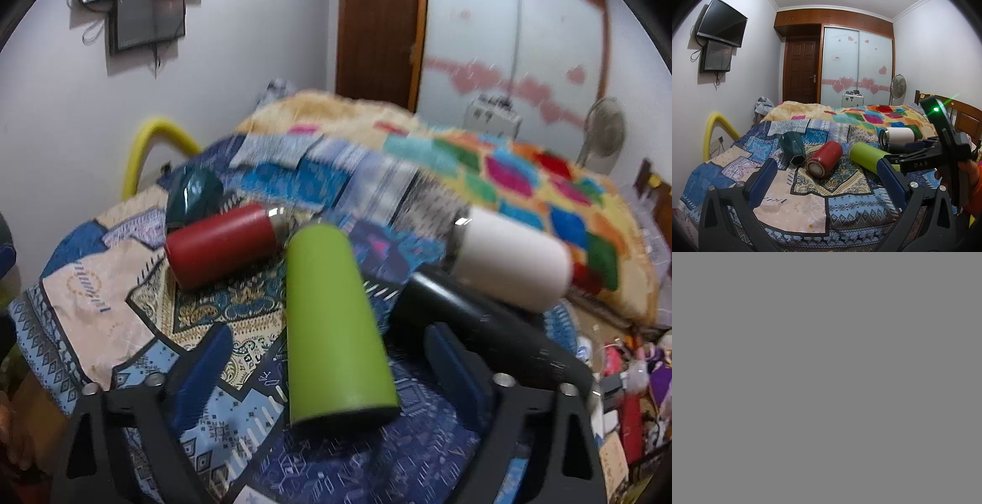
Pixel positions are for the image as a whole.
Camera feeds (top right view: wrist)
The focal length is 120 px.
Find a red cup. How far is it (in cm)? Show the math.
Location: (824, 159)
Endpoints: (816, 150), (834, 168)
Apparent span = √((834 - 816)² + (168 - 150)²) = 25 px
True span ≈ 5.8 cm
Depth = focal length × true span / apparent span = 120 × 5.8 / 25 = 27.8 cm
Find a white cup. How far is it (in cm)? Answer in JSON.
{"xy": [896, 136], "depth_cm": 36.9}
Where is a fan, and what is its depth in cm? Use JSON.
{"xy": [897, 87], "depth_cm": 163.7}
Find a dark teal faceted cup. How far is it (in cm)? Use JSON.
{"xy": [792, 148], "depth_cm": 30.1}
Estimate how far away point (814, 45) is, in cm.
235.9
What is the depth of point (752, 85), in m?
1.478
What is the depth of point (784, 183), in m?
0.233
